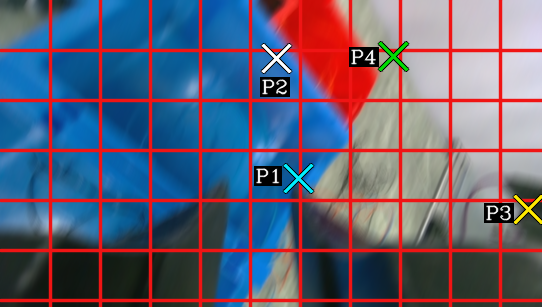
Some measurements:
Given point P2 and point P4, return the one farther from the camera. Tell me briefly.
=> Farther: point P4
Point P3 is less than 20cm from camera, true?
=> no
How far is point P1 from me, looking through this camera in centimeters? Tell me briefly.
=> That's 31.4cm.
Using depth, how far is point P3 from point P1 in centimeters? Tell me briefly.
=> approx 24.1cm
